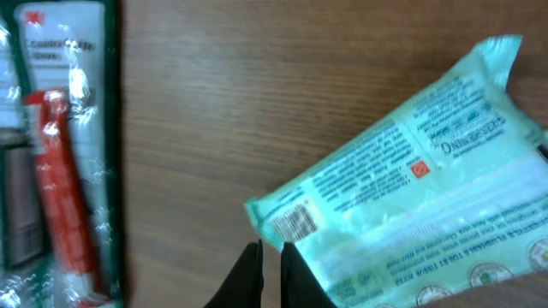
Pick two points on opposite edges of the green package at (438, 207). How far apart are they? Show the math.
Physical size ≈ 6.7 cm
Endpoints: (379, 120), (491, 283)
Size in the image = √((491 - 379)² + (283 - 120)²) = 198 px
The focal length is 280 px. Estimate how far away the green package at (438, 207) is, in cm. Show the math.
Distance = focal length · physical size / size in the image = 280 · 6.7 / 198 = 9.5 cm
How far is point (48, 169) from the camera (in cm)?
18.0
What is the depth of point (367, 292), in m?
0.11
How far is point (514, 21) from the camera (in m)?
0.11
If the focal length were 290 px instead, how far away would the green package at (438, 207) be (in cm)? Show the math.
Distance = focal length · physical size / size in the image = 290 · 6.7 / 198 = 9.8 cm
